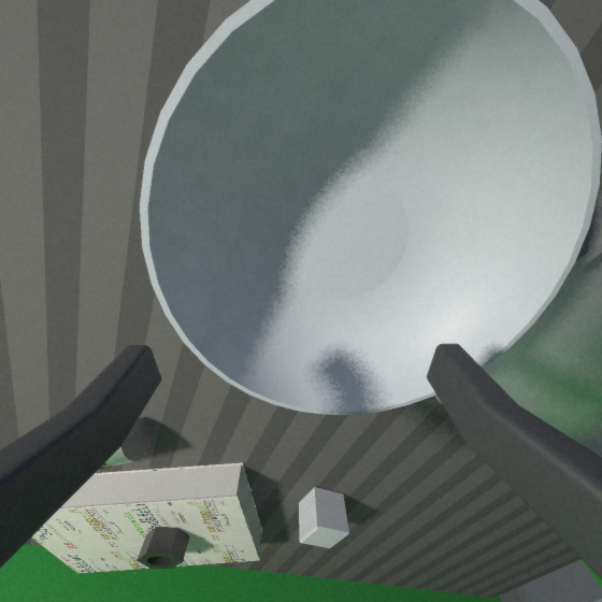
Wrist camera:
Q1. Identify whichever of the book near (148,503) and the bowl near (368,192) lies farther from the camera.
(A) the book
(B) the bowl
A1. (A) the book

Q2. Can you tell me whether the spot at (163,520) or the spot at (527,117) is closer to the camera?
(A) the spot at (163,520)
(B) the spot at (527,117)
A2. (B) the spot at (527,117)

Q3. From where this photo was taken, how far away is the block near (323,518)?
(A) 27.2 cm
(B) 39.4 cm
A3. (A) 27.2 cm

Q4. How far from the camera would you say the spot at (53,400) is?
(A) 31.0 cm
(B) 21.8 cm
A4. (B) 21.8 cm

